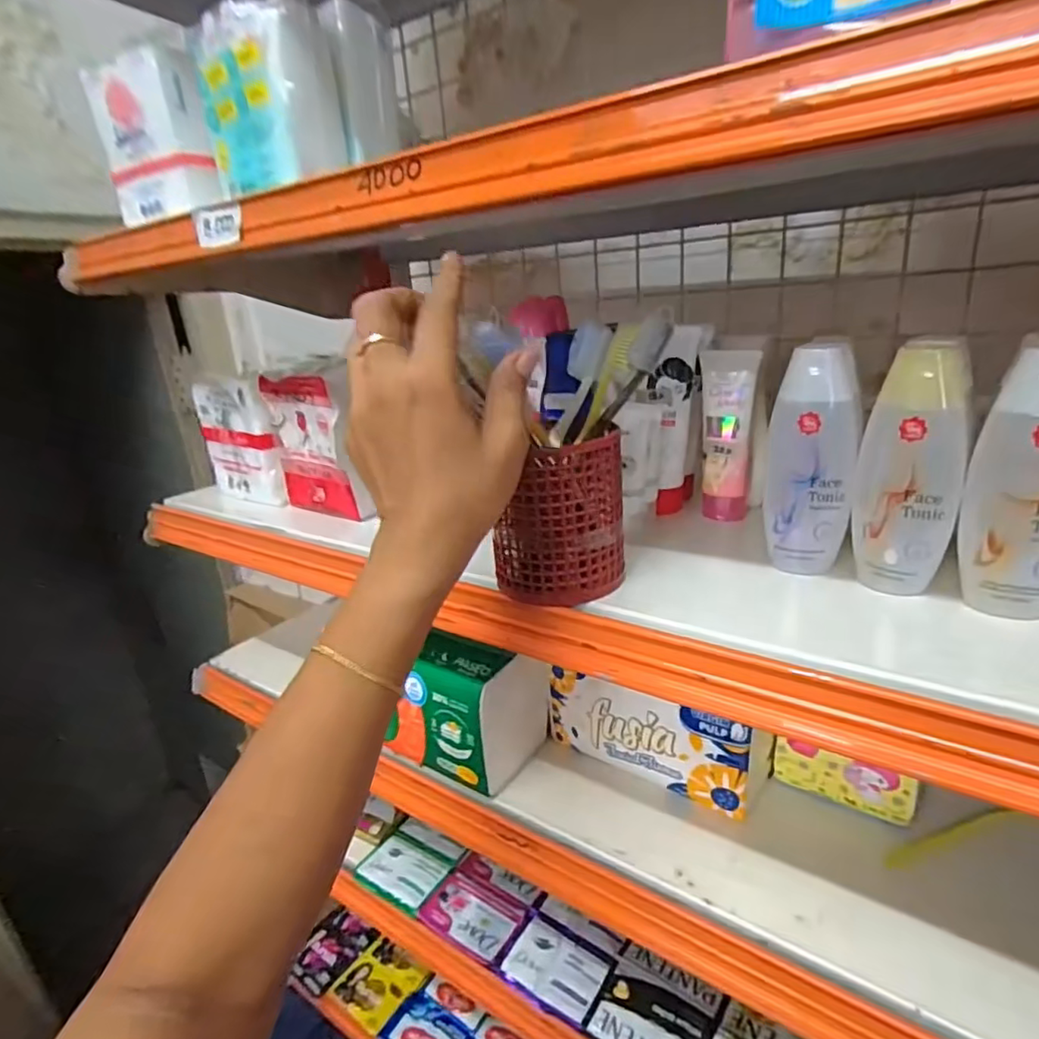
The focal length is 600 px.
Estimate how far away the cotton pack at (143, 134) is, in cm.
51.6
